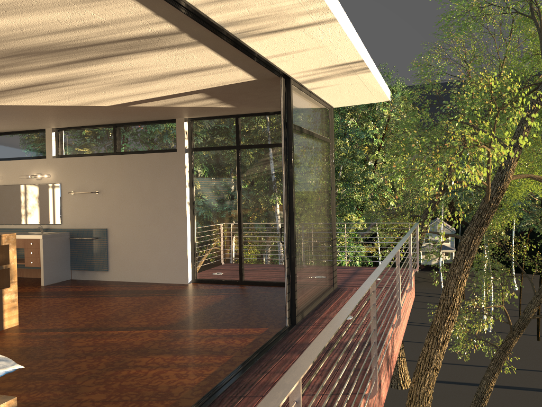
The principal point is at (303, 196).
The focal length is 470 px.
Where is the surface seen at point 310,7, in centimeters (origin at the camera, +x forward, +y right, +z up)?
(323, 5, 130)

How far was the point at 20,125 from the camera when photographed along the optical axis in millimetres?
6761

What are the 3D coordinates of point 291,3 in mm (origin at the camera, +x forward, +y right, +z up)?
(3112, -77, 1283)

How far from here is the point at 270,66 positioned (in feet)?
13.9

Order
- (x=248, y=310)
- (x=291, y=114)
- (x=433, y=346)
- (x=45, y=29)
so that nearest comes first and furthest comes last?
1. (x=45, y=29)
2. (x=291, y=114)
3. (x=248, y=310)
4. (x=433, y=346)

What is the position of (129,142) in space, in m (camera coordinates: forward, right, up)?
(7.34, -2.73, 0.85)

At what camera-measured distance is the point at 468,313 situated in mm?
12434

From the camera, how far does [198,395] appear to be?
313cm

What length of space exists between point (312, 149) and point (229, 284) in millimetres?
2633

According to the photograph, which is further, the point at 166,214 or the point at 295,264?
the point at 166,214

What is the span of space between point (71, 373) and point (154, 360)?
61 cm

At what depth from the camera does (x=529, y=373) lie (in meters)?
29.3

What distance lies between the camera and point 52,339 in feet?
14.5

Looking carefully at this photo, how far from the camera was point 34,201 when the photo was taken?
777 cm

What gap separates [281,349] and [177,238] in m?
3.56

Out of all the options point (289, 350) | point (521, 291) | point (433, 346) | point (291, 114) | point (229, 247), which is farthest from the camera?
point (521, 291)

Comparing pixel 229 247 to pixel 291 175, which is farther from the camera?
pixel 229 247

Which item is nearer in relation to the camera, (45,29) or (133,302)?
(45,29)

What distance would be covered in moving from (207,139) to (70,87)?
3.09 metres

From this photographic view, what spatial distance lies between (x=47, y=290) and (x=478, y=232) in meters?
7.21

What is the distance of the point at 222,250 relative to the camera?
22.7 ft

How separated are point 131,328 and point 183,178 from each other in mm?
2752

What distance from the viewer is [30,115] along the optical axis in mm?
5177
